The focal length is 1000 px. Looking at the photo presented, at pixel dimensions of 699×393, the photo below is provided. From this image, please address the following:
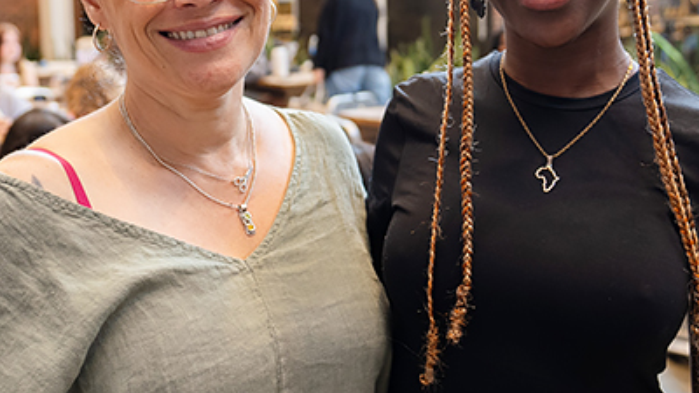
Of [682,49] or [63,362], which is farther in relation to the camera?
[682,49]

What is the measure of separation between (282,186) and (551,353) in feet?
1.43

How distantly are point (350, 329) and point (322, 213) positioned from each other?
167 mm

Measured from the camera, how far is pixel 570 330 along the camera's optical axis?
1107 mm

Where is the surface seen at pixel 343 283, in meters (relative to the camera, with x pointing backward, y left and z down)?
(-1.27, 0.01, 0.11)

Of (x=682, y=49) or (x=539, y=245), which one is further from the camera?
(x=682, y=49)

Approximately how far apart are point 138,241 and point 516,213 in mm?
437

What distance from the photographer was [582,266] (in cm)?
110

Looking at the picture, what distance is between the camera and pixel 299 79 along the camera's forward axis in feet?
26.5

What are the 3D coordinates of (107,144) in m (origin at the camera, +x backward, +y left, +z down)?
(-1.26, 0.30, -0.07)

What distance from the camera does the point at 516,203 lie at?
1.14m

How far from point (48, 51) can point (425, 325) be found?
1421cm

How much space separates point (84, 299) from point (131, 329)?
0.06 meters

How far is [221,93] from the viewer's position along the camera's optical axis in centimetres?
125

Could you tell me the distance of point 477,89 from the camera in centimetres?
125

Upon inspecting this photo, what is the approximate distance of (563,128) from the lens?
45.3 inches

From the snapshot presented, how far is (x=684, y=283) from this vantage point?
109 cm

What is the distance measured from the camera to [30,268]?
1128 millimetres

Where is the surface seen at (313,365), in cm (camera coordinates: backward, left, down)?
(-122, 4, 20)

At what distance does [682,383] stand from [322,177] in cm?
203
